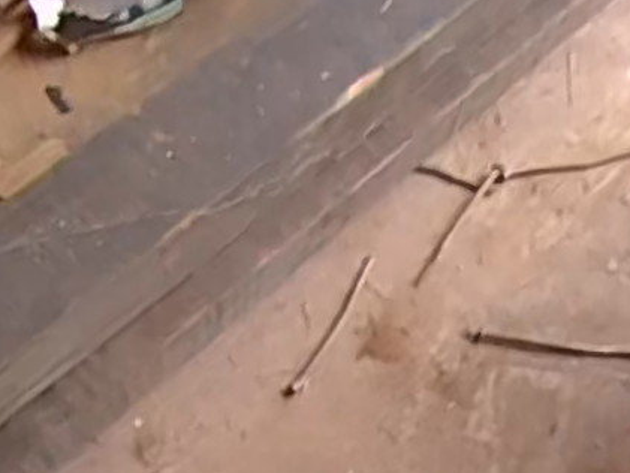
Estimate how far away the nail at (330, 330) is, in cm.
57.9
